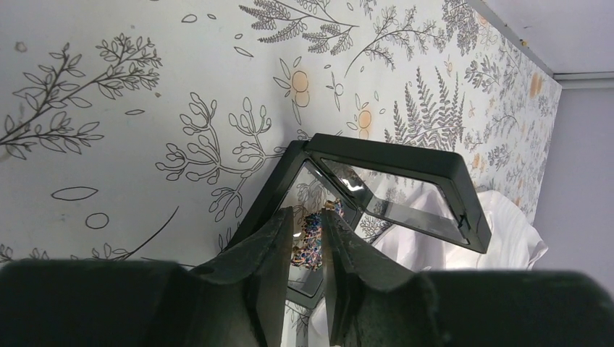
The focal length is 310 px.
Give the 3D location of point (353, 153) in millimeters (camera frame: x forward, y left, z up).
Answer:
(123, -18, 9)

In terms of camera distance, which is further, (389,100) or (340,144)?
(389,100)

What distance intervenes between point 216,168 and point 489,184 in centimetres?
39.3

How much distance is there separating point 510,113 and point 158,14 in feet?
1.462

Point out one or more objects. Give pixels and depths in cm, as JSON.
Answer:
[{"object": "brooch", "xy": [312, 235], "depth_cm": 16.7}, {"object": "open black square case", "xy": [405, 170], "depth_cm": 10.7}]

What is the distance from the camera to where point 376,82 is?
194 millimetres

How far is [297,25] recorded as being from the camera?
143 mm

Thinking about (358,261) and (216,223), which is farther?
(216,223)

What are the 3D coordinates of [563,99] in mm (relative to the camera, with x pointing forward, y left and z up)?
(661, -548, 166)

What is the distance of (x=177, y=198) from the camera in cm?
11.9

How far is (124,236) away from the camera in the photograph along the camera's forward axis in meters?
0.108

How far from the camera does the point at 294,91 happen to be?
0.149m

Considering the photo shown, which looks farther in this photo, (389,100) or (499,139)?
(499,139)

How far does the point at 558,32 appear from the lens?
38.2 cm

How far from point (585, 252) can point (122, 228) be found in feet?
2.844

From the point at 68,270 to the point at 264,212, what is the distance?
109mm

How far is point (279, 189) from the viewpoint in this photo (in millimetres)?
144

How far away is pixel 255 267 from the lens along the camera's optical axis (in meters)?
0.077
